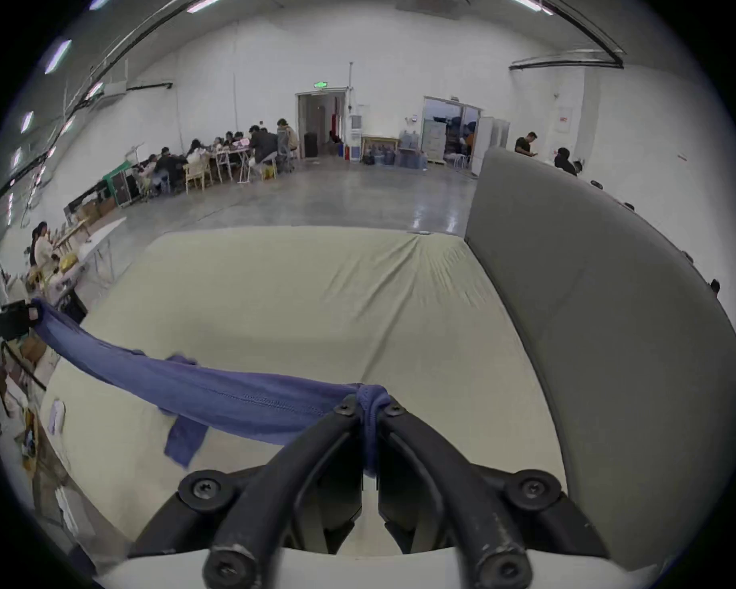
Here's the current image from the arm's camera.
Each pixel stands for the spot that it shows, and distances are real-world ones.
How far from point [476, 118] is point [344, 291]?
745.5 cm
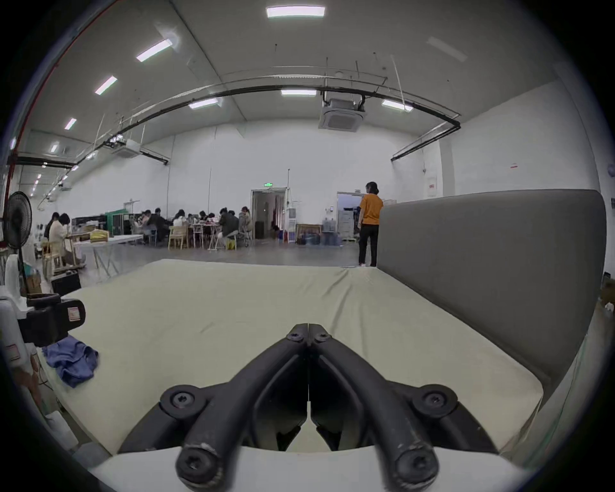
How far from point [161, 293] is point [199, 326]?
42.1 cm
